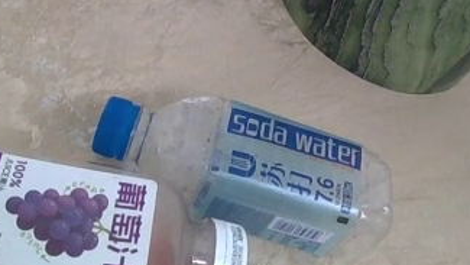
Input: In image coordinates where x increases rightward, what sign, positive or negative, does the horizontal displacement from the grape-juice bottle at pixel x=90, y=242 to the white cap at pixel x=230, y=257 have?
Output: positive
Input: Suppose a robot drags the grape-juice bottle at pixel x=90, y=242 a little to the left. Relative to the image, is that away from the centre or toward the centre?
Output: away from the centre
